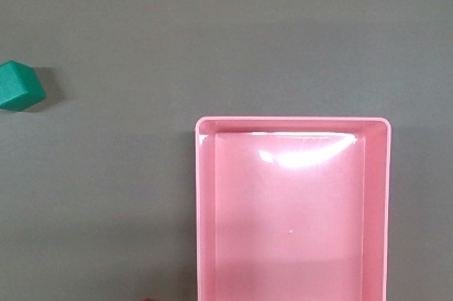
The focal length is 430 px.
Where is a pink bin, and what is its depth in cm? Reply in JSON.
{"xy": [294, 187], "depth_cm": 62.0}
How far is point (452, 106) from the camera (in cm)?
60.8
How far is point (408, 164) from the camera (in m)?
0.616
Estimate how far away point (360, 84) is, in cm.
60.7
